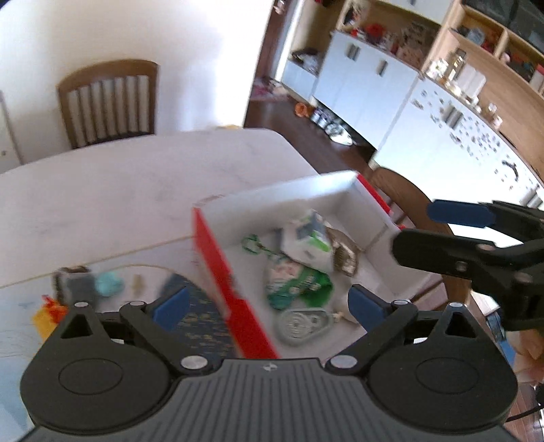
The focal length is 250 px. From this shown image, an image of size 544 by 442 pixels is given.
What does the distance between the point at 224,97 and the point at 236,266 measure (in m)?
1.125

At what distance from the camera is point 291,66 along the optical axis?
96.59 inches

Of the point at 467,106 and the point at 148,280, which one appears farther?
the point at 467,106

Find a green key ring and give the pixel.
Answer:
(253, 245)

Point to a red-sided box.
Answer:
(237, 282)

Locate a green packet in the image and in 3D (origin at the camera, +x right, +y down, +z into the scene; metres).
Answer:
(299, 284), at (0.047, 0.076, 0.335)

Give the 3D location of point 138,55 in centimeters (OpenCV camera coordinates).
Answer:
(-54.2, -74.1, 81.4)

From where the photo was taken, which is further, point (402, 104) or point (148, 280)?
point (402, 104)

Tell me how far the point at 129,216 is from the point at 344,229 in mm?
383

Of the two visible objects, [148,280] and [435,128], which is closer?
[148,280]

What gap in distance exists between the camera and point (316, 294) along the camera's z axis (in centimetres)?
34.4

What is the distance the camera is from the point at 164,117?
1.116m

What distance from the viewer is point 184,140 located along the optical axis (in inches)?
20.93

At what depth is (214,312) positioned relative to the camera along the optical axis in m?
0.318

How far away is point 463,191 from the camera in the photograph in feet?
4.378

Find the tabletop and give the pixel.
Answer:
[119,190]

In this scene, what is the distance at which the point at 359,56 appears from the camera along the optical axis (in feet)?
5.538

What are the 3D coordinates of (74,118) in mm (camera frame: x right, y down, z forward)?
(-823, -472, 800)

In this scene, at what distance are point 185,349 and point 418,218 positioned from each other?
663 millimetres

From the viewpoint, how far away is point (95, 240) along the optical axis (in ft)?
1.089

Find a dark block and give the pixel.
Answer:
[77,287]

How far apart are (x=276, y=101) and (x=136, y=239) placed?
8.704ft
